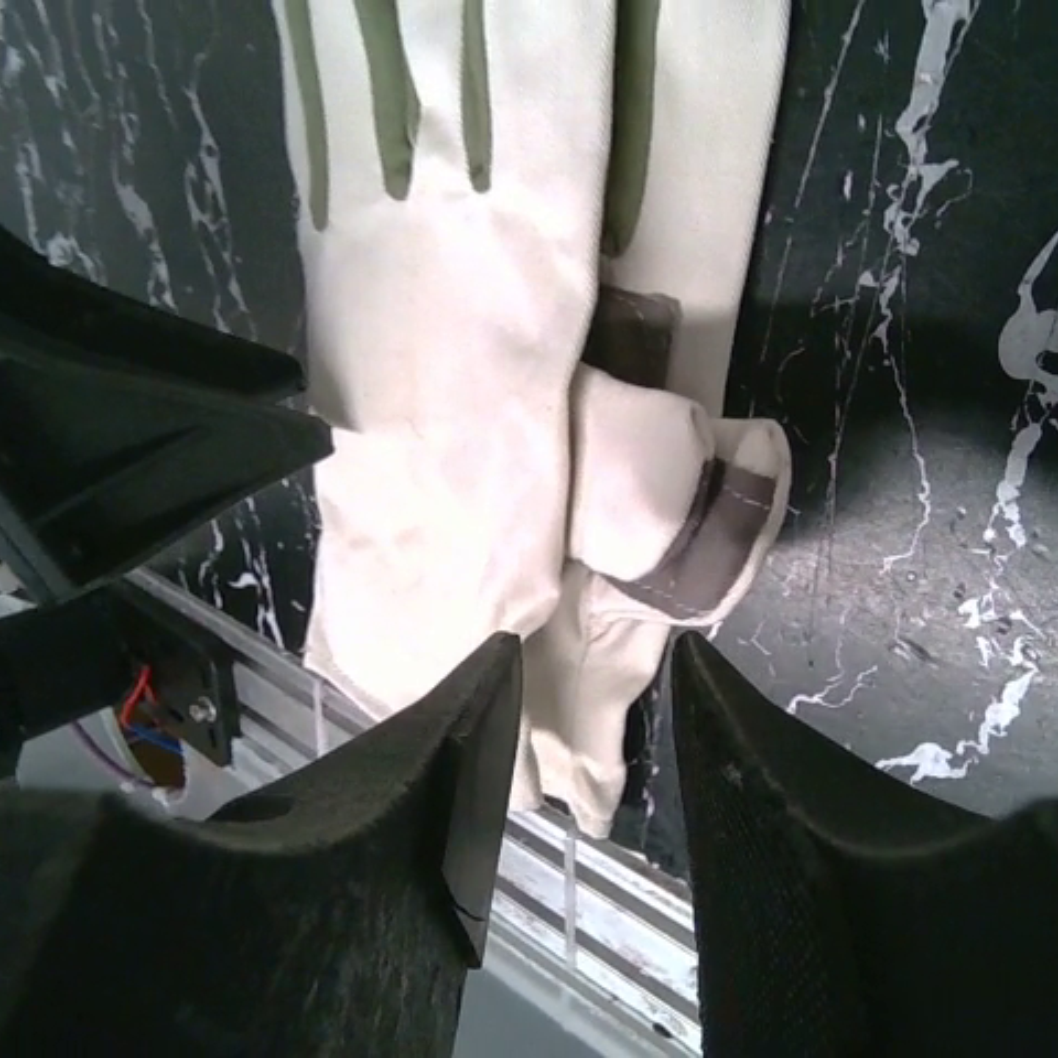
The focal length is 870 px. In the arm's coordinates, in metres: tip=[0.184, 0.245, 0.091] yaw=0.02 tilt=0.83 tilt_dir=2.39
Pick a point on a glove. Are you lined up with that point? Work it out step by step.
Glove: at (446, 122)
Where the gripper would land, going straight down: (745, 570)
Gap right in the image ≈ -0.090 m
Gap up in the image ≈ 0.095 m
Image right, in the arm's axes = (cos(yaw), sin(yaw)) = (cos(0.02), sin(0.02)) = (1.000, 0.020)
Image up, in the arm's axes = (-sin(yaw), cos(yaw)) = (-0.020, 1.000)
Move = gap right · image right + gap up · image up = -0.090 · (1.000, 0.020) + 0.095 · (-0.020, 1.000) = (-0.092, 0.093) m
Goal = tip + move = (0.184, 0.245) + (-0.092, 0.093) = (0.092, 0.338) m
Length of the move = √((-0.092)² + 0.093²) = 0.131 m
Lined up (within 0.02 m)? 0.131 ≥ 0.02, so no
